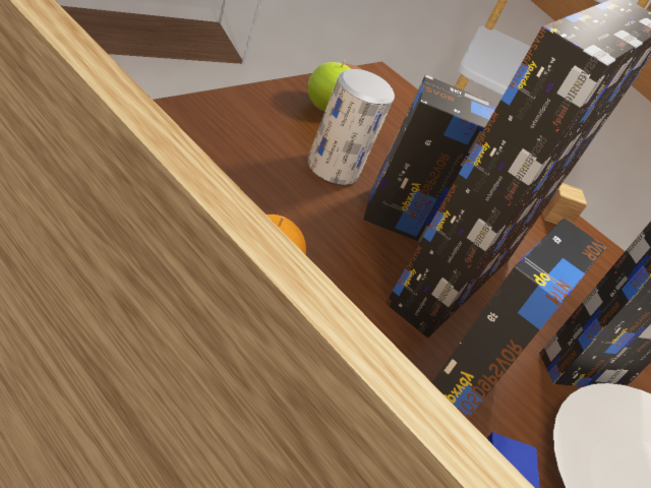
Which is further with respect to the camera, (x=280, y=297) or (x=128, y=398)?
(x=128, y=398)

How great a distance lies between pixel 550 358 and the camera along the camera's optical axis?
683 millimetres

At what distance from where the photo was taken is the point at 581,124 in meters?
0.557

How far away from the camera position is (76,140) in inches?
11.73

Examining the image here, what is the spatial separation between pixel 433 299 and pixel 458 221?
0.088 metres

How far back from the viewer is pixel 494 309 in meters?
0.497

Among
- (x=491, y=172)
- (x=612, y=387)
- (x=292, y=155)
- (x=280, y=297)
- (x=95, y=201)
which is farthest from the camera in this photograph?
(x=292, y=155)

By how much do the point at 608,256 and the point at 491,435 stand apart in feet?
1.414

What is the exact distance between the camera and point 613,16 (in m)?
0.567

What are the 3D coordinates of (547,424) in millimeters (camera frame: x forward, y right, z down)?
(633, 207, 168)

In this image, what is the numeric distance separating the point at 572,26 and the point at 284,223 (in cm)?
28.9

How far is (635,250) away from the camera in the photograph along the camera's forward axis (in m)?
0.596

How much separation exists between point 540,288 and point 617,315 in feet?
0.602

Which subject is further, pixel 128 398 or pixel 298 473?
pixel 128 398

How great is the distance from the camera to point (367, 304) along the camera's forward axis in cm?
67.2

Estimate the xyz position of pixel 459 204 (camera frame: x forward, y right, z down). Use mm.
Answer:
(586, 115, -34)

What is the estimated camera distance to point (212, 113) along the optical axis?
2.723 ft
